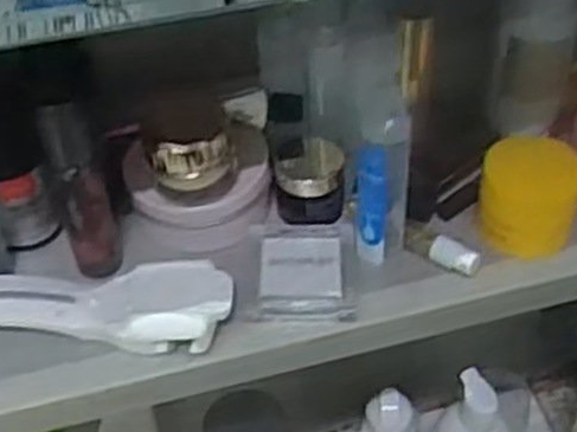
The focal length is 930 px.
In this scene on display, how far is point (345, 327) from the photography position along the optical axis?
1.156 ft

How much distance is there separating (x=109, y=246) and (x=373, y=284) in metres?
0.104

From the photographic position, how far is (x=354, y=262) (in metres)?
0.365

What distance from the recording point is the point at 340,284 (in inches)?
13.98

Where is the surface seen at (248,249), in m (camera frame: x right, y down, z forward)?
(-0.016, 0.013, 0.372)

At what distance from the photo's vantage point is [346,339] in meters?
0.355

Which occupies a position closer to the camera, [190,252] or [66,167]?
[66,167]

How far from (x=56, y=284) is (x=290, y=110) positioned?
11.8 centimetres

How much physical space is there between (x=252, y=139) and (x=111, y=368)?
107mm

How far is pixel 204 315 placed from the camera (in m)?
0.335

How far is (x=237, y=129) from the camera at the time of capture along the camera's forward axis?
14.88 inches

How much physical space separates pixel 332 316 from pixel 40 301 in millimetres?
109

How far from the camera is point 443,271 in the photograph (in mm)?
363

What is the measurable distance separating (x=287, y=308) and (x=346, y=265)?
0.030m

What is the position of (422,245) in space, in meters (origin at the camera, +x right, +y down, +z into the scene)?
(0.054, 0.012, 0.370)

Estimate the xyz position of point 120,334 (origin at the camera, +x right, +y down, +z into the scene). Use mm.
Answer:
(-60, 43, 334)

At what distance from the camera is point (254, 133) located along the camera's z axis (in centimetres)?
37.9

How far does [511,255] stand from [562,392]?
335 mm

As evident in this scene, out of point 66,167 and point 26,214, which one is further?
point 26,214

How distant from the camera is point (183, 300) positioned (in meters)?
0.339
